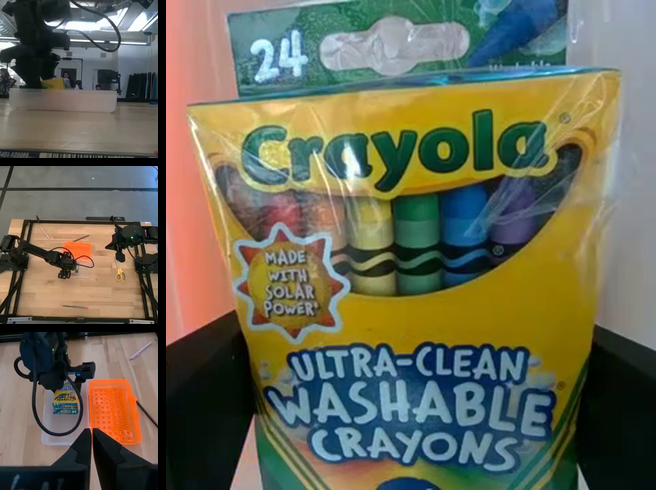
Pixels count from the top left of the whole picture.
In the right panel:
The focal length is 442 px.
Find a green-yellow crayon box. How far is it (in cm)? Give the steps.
Pixel: (415, 313)
Edge pixels: (233, 279), (598, 279)
Apparent span = 598 - 233 = 365 px
True span ~ 6.4 cm
Distance = focal length * true span / apparent span = 442 * 6.4 / 365 = 7.8 cm
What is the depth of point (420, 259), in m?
0.07
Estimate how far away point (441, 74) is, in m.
0.08
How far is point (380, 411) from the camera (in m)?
0.08
